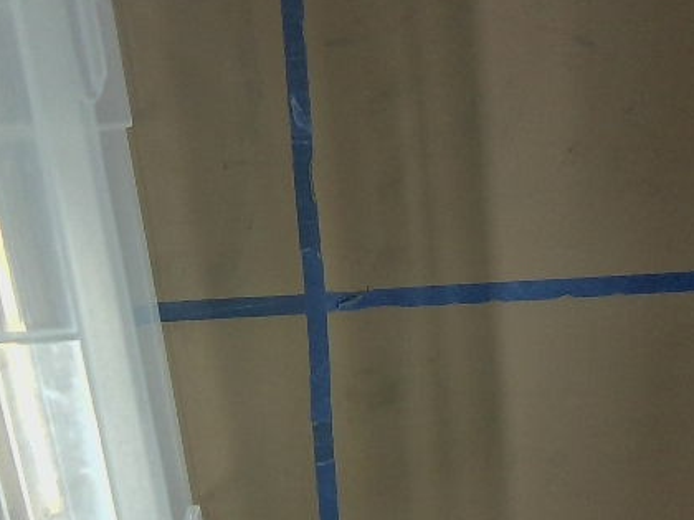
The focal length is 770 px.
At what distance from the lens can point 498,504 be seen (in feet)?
1.28

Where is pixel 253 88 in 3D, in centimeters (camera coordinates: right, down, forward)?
(-4.2, -7.7, 35.4)

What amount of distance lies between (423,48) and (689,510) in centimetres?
27.2

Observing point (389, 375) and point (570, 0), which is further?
point (389, 375)

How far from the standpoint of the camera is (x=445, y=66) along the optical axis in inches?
13.86

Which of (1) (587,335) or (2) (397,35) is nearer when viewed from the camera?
(2) (397,35)

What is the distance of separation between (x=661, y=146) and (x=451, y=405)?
15.9 centimetres

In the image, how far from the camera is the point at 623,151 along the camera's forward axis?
1.176 feet

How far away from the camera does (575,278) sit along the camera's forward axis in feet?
1.21

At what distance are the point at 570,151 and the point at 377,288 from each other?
0.363ft

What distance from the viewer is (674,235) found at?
1.199 ft

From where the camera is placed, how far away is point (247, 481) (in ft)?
1.28

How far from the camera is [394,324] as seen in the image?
1.227ft

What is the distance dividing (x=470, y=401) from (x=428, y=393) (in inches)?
0.84

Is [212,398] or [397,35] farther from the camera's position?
[212,398]

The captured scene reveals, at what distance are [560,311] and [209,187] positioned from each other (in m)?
0.18

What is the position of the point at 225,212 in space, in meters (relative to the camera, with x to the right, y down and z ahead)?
(-0.057, -0.022, 0.364)

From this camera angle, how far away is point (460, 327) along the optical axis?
1.227ft

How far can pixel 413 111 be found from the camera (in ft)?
1.17

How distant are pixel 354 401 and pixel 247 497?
0.08 meters

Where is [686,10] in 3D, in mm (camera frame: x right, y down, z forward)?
(152, -111, 347)
